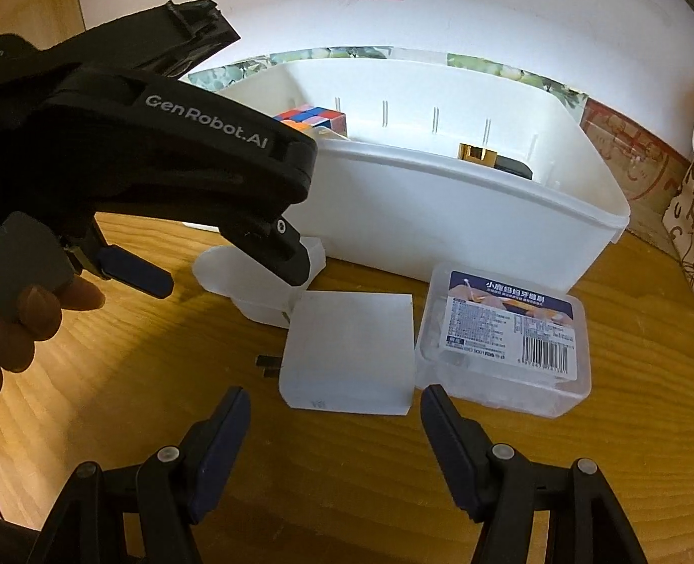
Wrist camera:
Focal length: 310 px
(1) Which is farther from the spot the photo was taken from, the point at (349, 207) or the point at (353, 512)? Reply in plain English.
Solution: The point at (349, 207) is farther.
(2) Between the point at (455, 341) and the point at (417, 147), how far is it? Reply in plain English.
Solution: About 0.248 m apart.
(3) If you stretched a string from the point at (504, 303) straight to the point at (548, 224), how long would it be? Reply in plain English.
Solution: Close to 0.042 m.
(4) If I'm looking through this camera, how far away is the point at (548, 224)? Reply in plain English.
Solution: Its depth is about 0.113 m.
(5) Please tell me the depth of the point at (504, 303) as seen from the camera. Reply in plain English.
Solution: About 0.130 m.
